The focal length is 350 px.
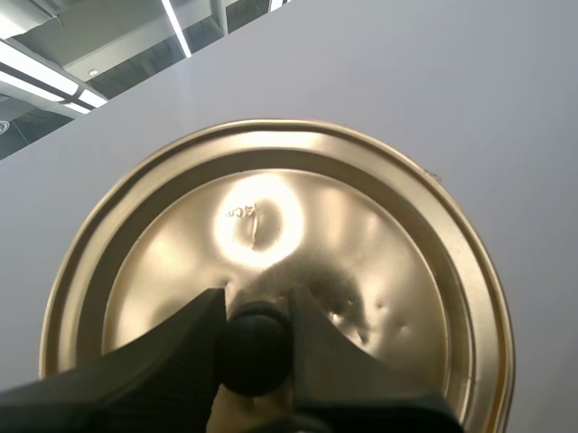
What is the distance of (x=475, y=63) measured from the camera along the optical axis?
0.411m

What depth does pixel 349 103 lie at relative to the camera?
40.8 cm

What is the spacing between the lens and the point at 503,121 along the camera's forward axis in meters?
0.384

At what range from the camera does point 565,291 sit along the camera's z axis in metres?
0.390

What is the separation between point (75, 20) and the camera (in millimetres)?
1254

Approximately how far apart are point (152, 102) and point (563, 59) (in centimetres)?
49.2

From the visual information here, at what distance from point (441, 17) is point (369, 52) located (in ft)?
0.347

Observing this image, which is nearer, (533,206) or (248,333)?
(248,333)

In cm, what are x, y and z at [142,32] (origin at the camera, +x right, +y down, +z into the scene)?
(-57.2, -68.3, 129.8)

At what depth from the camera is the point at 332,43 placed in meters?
0.436

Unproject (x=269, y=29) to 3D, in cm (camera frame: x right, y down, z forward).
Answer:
(-3.4, -24.2, 45.2)

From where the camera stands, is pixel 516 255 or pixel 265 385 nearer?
pixel 265 385

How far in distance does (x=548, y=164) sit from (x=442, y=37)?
0.195 meters

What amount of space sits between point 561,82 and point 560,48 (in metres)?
0.052

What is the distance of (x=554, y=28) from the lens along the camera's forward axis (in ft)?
1.379

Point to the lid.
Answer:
(362,243)

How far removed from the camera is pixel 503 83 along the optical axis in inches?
15.70
